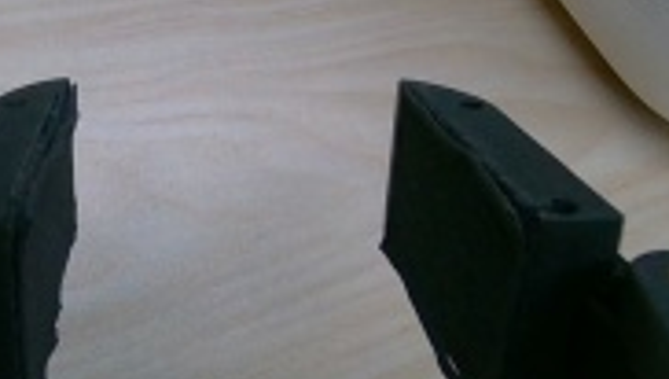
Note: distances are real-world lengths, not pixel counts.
| distance between the spot at pixel (5, 60) and the spot at pixel (325, 90) | 0.070 meters |
| distance from camera to the spot at pixel (556, 355) | 0.085 meters |
| viewer distance to the spot at pixel (328, 321) | 0.152 meters |
| more distant: the spot at pixel (5, 60) or the spot at pixel (325, 90) | the spot at pixel (325, 90) |
